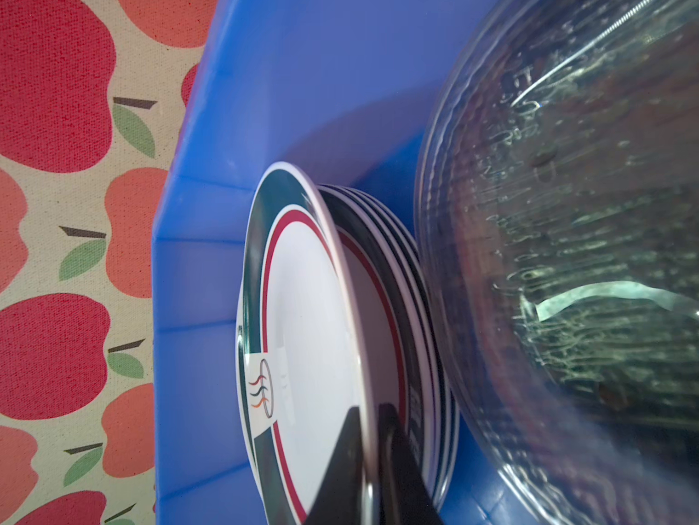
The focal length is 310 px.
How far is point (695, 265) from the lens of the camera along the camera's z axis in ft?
0.22

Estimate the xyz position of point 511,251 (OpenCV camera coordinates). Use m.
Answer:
(0.052, -0.003, 0.095)

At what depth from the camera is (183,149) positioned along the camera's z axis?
141 millimetres

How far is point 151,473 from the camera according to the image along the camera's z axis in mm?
635

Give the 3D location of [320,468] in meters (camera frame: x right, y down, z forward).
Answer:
(-0.013, 0.092, 0.154)

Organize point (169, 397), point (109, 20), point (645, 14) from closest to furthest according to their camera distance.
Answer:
point (645, 14) → point (169, 397) → point (109, 20)

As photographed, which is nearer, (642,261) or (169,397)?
(642,261)

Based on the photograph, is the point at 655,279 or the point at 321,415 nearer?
the point at 655,279

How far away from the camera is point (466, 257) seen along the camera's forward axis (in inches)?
4.02

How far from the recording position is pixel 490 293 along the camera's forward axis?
0.322ft

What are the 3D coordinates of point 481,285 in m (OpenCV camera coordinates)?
(0.044, 0.007, 0.100)

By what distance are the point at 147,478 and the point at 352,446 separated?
2.478 feet

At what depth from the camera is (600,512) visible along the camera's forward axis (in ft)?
0.25

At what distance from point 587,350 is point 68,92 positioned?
1.769 feet

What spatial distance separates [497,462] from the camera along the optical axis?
0.295 feet

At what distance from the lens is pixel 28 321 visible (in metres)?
0.44

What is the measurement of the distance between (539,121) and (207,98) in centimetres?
11.3

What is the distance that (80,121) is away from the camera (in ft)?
1.29

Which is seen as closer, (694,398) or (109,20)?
(694,398)

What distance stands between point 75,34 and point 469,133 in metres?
0.49

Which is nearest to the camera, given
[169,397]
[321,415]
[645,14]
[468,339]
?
[645,14]

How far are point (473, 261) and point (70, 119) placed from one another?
501 mm

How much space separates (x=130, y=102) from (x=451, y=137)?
1.541 feet
